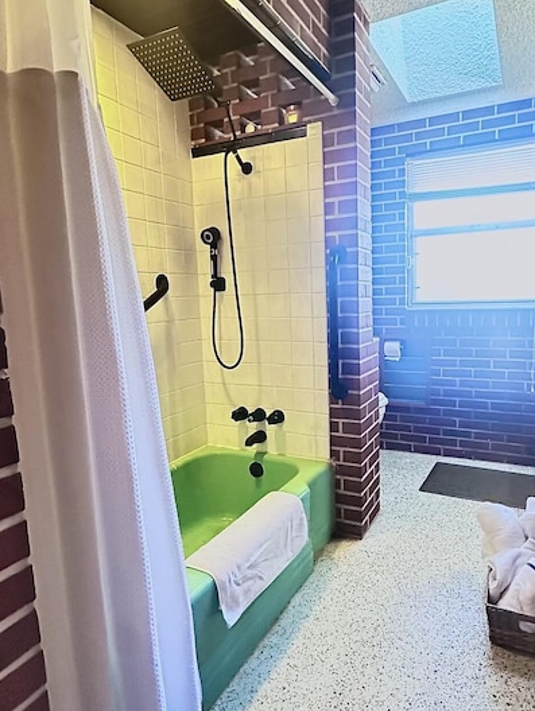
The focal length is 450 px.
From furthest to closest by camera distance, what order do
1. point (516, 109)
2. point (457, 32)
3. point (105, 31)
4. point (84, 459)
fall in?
point (516, 109), point (457, 32), point (105, 31), point (84, 459)

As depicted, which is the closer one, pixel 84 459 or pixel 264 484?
pixel 84 459

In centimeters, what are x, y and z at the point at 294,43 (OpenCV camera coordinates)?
(11, -117, 171)

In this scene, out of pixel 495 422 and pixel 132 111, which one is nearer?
pixel 132 111

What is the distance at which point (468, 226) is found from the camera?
3.09 metres

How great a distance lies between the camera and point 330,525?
225 cm

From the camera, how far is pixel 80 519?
2.75 feet

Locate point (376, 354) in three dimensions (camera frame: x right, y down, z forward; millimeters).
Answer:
(601, -4, 2387)

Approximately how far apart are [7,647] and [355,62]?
90.6 inches

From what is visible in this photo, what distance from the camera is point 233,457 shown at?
8.03 ft

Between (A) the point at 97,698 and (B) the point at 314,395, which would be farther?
(B) the point at 314,395

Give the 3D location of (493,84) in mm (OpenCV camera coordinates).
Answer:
(1378, -1637, 2623)

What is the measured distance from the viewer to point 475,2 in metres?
2.12

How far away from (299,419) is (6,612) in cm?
173

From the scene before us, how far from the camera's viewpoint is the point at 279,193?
2.22m

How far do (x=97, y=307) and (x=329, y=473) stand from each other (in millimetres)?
1672

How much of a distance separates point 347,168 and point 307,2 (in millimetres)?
659

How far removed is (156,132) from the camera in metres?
2.23

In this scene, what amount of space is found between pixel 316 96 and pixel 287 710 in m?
2.38

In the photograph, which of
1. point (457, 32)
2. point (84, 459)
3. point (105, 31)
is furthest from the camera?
point (457, 32)

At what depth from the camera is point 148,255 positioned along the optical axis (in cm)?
221

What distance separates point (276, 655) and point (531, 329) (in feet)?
8.36

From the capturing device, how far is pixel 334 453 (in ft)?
7.41
